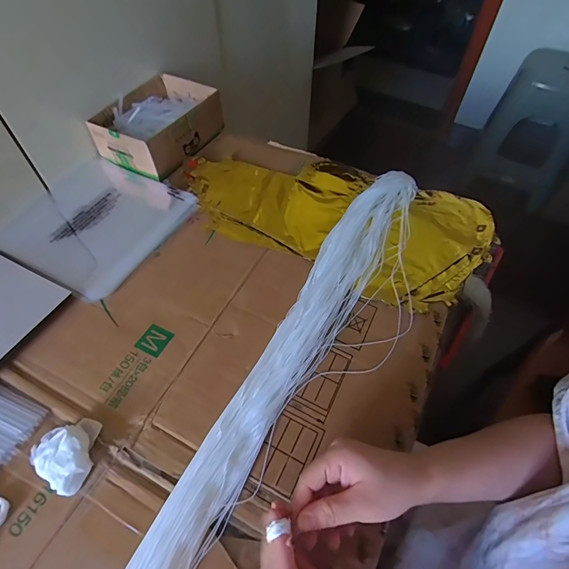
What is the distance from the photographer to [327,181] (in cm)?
60.2

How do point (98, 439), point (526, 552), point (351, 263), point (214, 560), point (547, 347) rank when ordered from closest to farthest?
point (526, 552) → point (214, 560) → point (98, 439) → point (351, 263) → point (547, 347)

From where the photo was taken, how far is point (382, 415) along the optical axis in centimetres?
38.9

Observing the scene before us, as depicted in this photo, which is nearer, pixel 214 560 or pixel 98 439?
pixel 214 560

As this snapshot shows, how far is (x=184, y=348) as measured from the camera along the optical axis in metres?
0.421

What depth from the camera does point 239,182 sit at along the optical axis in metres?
0.577

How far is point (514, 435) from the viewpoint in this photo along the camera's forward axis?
365mm

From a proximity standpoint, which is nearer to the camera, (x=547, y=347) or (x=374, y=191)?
(x=374, y=191)

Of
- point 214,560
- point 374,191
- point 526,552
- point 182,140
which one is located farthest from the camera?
point 182,140

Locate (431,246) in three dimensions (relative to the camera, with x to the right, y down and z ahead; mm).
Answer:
(211, -54, 527)

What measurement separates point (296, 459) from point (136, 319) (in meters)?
0.244

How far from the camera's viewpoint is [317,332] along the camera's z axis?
0.423 meters

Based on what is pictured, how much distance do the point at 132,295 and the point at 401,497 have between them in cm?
36.6

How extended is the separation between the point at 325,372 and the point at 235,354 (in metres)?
0.104

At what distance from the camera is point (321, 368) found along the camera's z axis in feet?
1.359

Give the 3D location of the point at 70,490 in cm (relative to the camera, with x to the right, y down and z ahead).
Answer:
(-19.2, 18.5, 33.1)

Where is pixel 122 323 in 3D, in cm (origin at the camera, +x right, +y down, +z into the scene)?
(-19.4, 4.7, 44.1)

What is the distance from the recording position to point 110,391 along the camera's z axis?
1.284ft

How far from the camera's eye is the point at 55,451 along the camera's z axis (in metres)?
0.334

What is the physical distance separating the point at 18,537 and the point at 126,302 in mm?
243

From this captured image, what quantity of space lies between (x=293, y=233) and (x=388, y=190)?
169 mm

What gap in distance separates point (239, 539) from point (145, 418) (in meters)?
0.144
